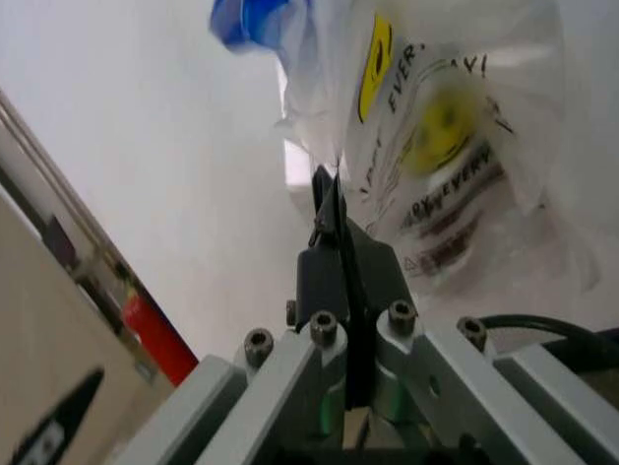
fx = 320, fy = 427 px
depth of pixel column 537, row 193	38.9 cm
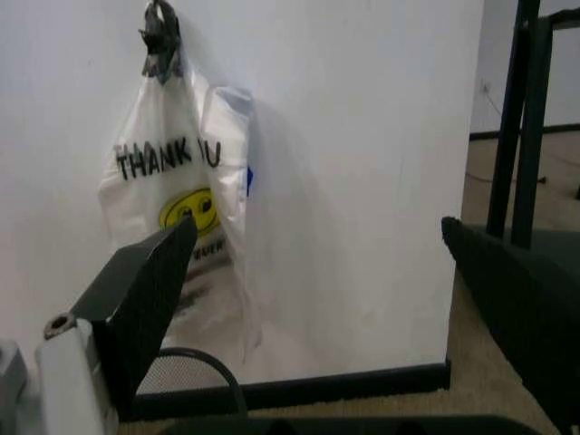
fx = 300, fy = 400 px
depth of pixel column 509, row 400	61.5 cm
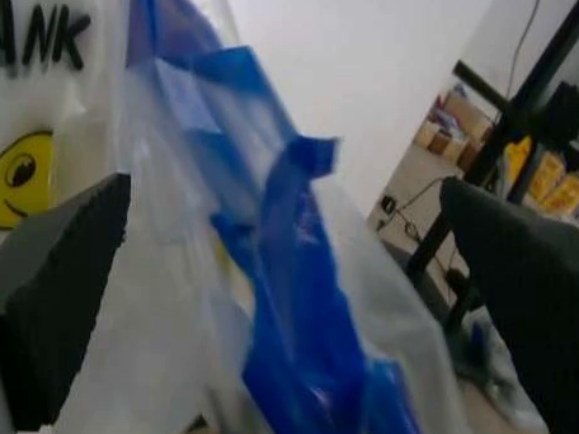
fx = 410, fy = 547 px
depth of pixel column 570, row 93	432.2 cm
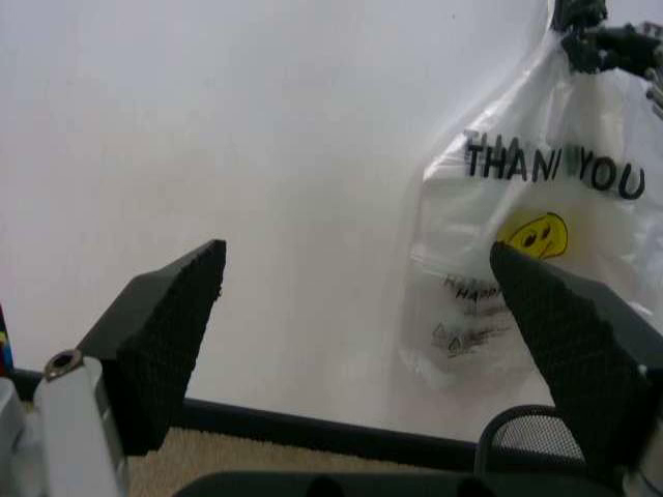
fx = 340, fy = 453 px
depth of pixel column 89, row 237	51.5 cm
